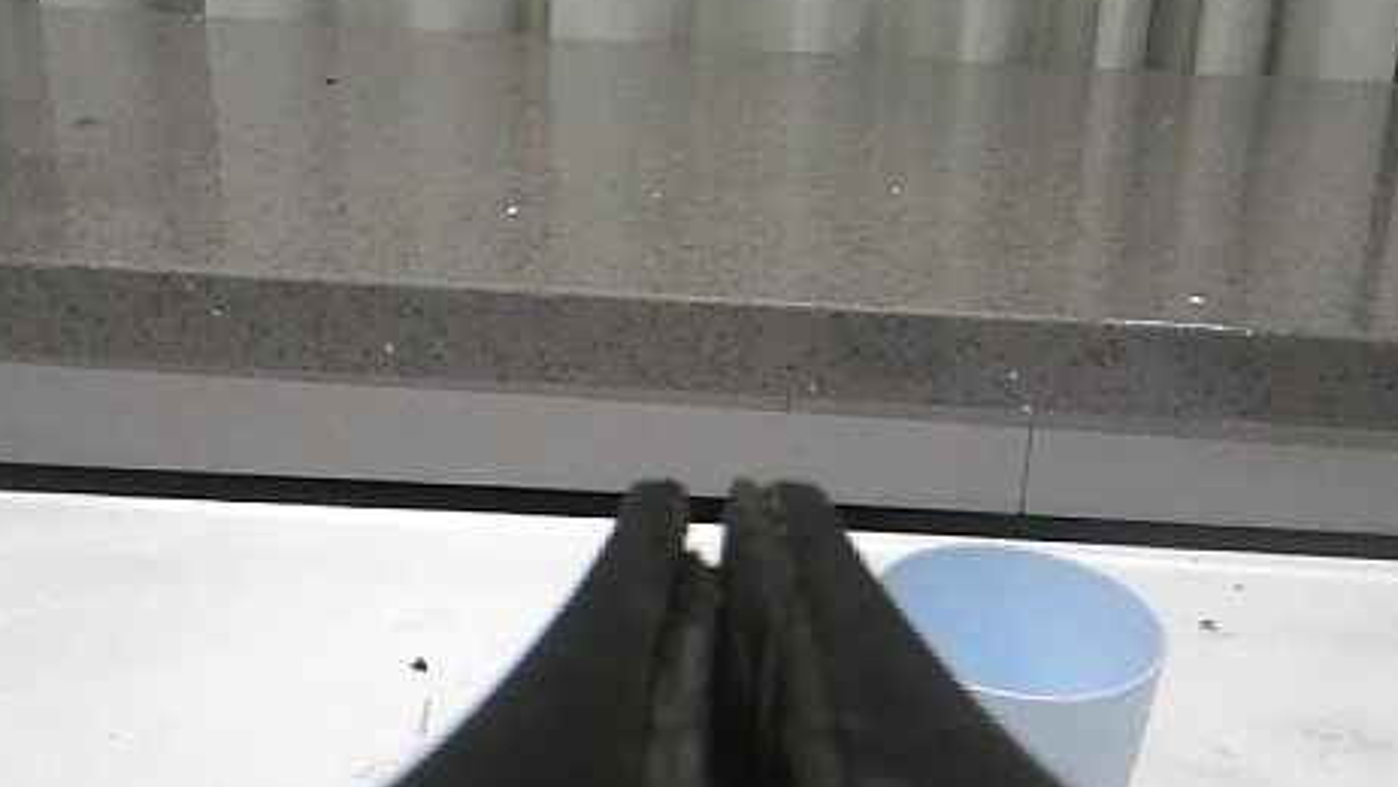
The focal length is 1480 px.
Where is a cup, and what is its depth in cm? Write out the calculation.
Location: (1057, 649)
Endpoints: (952, 545), (1143, 736)
Apparent size = √((1143 − 952)² + (736 − 545)²) = 270 px
True size ≈ 7.6 cm
Distance from the camera = focal length × true size ÷ apparent size = 1480 × 7.6 ÷ 270 = 41.7 cm
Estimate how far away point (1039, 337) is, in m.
0.586
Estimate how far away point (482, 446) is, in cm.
60.7
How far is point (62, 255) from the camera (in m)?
0.595
